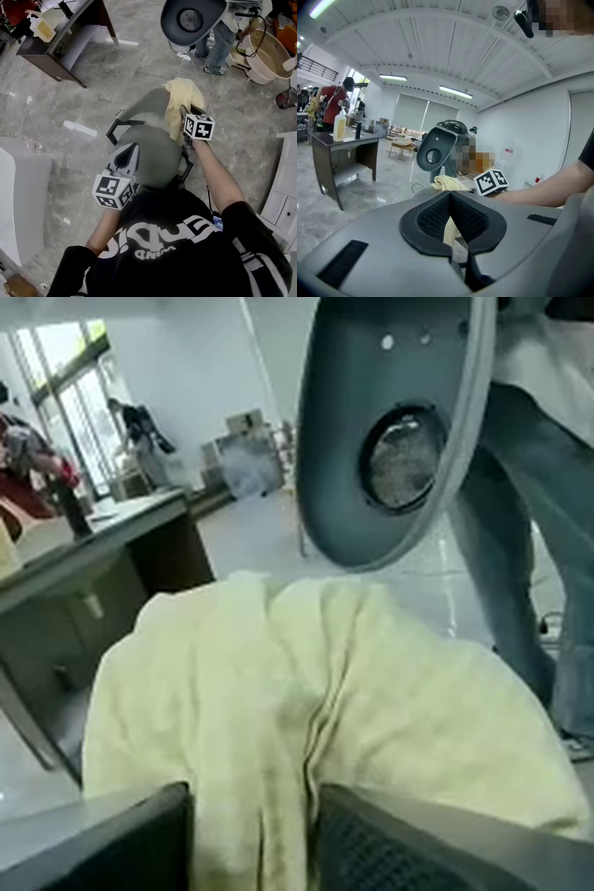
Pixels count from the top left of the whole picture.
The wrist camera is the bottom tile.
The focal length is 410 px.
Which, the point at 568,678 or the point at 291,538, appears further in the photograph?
the point at 291,538

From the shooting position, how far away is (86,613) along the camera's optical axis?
1.387m

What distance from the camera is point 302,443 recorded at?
596 mm

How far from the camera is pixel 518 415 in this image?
1.919ft

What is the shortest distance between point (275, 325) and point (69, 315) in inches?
87.69

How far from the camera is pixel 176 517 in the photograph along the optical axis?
1393mm

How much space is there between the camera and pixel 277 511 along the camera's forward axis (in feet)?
12.784

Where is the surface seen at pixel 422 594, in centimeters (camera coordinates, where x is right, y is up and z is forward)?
(55.9, 0.0, 181.1)

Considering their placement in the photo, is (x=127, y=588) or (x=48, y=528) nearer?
(x=48, y=528)

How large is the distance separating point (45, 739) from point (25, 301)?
4392mm

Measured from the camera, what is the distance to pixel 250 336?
13.898 ft

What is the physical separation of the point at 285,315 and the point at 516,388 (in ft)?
14.639

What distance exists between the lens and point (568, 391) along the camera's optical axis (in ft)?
1.763

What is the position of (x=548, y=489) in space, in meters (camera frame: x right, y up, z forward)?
(0.422, 0.171, 0.632)

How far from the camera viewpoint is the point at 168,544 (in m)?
1.476

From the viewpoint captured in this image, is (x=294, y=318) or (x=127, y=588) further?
(x=294, y=318)

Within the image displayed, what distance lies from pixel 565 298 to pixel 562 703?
815mm

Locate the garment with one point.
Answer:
[316,692]
